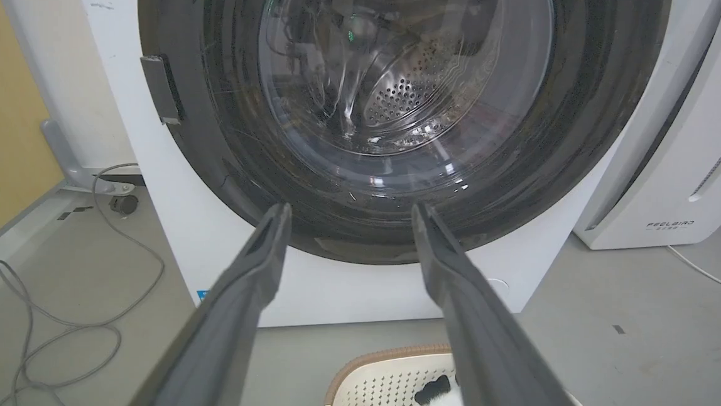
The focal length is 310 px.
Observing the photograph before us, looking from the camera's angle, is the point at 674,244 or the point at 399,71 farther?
the point at 674,244

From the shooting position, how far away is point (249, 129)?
0.33 m

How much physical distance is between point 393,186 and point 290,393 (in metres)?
0.38

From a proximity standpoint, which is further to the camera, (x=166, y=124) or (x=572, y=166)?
(x=572, y=166)

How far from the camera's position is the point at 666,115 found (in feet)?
1.94

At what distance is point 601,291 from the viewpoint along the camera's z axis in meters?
0.71

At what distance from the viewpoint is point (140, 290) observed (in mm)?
656

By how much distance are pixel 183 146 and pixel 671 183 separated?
36.95 inches

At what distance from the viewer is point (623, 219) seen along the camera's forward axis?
0.73 meters

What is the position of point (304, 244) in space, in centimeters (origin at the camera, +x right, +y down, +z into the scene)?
(-7.3, 5.3, 39.8)

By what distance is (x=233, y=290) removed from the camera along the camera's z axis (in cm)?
7.3

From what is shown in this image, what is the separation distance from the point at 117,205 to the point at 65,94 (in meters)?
0.33

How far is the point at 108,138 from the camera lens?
865 millimetres

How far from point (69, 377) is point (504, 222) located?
2.466ft

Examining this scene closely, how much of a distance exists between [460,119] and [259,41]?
0.832 ft

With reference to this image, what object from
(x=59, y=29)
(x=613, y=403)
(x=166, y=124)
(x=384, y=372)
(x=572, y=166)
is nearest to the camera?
(x=166, y=124)

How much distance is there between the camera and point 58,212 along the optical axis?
84.8cm

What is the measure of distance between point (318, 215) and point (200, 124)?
6.43 inches

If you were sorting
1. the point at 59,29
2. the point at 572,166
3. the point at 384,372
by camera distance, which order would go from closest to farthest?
the point at 572,166
the point at 384,372
the point at 59,29

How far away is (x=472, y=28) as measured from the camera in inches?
13.08

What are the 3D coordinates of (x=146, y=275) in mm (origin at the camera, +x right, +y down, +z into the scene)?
(-490, 166, 690)

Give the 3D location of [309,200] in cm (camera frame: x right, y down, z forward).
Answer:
(-6.2, -0.2, 37.2)
